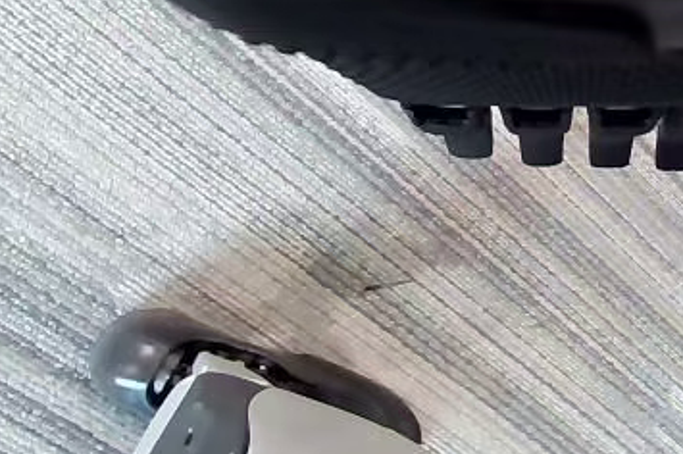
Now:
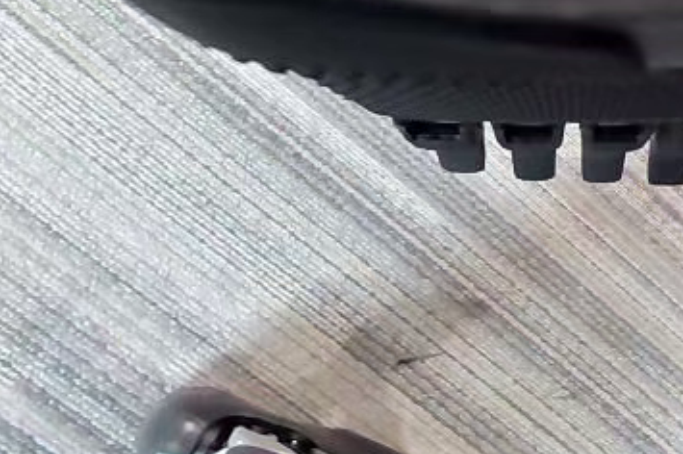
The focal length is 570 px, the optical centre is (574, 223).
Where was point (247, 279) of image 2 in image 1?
[199, 197]
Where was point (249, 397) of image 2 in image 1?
[208, 320]
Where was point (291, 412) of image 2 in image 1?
[254, 337]
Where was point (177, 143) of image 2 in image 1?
[114, 43]
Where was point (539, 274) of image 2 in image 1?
[509, 203]
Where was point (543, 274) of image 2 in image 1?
[513, 203]
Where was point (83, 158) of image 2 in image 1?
[6, 56]
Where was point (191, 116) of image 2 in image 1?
[128, 13]
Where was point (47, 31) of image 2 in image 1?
out of view
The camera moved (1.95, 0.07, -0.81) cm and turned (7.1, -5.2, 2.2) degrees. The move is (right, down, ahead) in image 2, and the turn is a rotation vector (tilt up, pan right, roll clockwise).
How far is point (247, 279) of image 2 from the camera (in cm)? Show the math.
Same point in image 1: (199, 197)
Lens distortion: small
Without the rotation = (199, 197) rotated by (-7.1, 5.2, -2.2) degrees = (269, 280)
Disparity in x = 269 - 247 = 22 px
Pixels from centre = 269 - 574 = -305 px
Depth = (focal length × move right - pixels from centre × move ahead) / disparity = (570 × 1.95 - (-305) × (-0.81)) / 22 = (1111.5 - 247.05) / 22 = 864.45 / 22 = 39.3 cm
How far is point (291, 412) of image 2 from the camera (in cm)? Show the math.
Same point in image 1: (254, 337)
Lens distortion: small
Without the rotation = (254, 337) rotated by (-7.1, 5.2, -2.2) degrees = (315, 417)
Disparity in x = 315 - 291 = 24 px
Pixels from centre = 315 - 574 = -259 px
Depth = (focal length × move right - pixels from centre × move ahead) / disparity = (570 × 1.95 - (-259) × (-0.81)) / 24 = (1111.5 - 209.79) / 24 = 901.71 / 24 = 37.6 cm
